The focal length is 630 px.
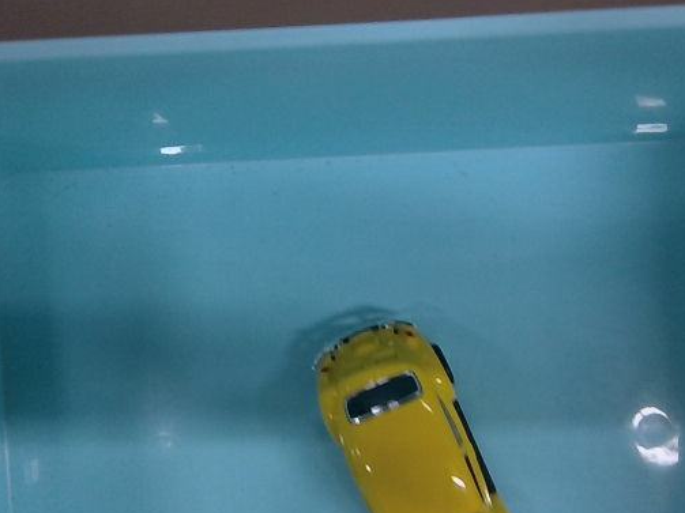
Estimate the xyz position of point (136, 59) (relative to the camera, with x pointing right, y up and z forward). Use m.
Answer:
(-0.050, 0.048, 0.156)

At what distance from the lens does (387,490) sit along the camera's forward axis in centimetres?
20.4

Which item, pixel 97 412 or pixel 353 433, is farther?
pixel 97 412

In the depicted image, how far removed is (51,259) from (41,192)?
2.6 centimetres

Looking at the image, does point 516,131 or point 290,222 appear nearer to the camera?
point 516,131

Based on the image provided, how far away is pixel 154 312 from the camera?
0.25 metres

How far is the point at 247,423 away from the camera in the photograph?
0.798 ft

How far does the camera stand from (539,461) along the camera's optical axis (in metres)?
0.23

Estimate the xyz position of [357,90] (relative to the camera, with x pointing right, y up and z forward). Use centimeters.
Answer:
(0.4, 4.7, 18.0)

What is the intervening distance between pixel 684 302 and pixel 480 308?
7.6 cm

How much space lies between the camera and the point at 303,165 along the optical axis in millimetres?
244

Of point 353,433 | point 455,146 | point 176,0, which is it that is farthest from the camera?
point 176,0

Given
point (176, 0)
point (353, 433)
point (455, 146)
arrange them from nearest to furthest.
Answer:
1. point (353, 433)
2. point (455, 146)
3. point (176, 0)

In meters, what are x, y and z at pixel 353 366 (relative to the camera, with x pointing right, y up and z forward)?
(0.004, -0.037, 0.212)

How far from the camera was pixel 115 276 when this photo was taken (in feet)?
0.82

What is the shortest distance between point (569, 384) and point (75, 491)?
0.647 ft

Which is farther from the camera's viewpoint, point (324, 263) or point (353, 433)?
point (324, 263)

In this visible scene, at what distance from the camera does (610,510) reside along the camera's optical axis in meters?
0.23

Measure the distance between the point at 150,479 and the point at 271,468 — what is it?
4.8 cm

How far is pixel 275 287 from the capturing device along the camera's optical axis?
243 mm

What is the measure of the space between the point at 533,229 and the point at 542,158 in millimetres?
27

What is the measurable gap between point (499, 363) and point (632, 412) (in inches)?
2.10

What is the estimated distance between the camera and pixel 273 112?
19.6 centimetres
